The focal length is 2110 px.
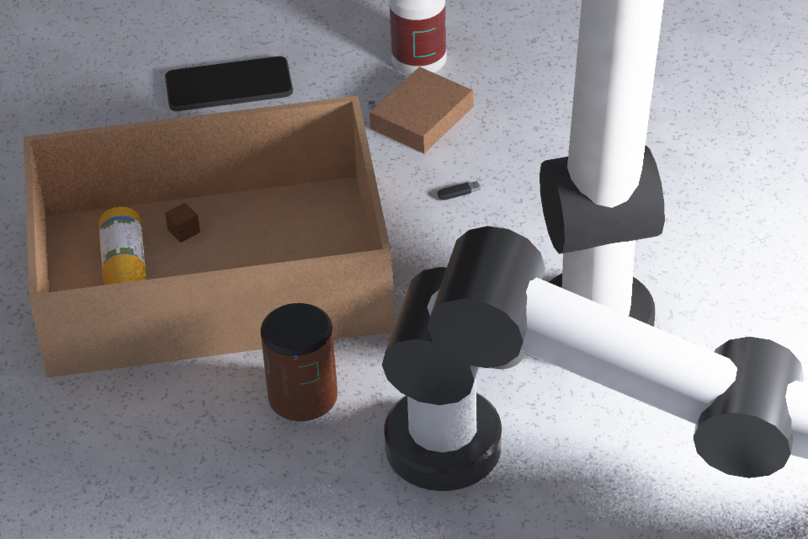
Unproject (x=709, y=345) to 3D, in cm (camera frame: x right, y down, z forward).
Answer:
(32.9, 8.2, 228.1)

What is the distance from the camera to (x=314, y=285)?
224.2cm

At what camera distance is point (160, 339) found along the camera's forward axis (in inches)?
89.11

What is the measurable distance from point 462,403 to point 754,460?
0.29 metres

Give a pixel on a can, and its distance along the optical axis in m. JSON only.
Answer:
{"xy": [299, 361], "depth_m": 2.152}

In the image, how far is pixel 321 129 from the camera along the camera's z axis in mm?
2424

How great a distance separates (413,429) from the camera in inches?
84.34

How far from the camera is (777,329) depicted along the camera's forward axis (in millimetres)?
2295

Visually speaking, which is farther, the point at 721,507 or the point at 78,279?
the point at 78,279

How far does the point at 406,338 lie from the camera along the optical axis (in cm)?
201.6

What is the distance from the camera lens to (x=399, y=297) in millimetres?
2346

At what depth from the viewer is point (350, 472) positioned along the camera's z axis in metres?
2.17

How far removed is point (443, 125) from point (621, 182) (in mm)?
467

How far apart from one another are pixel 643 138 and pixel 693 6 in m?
0.68

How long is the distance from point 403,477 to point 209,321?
0.28 meters

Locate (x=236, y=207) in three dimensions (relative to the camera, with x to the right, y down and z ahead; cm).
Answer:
(-19.5, -7.2, 245.3)

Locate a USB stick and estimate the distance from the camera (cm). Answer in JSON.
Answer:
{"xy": [458, 190], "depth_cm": 245.4}

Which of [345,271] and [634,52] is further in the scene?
[345,271]

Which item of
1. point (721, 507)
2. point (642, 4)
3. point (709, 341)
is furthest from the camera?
point (709, 341)
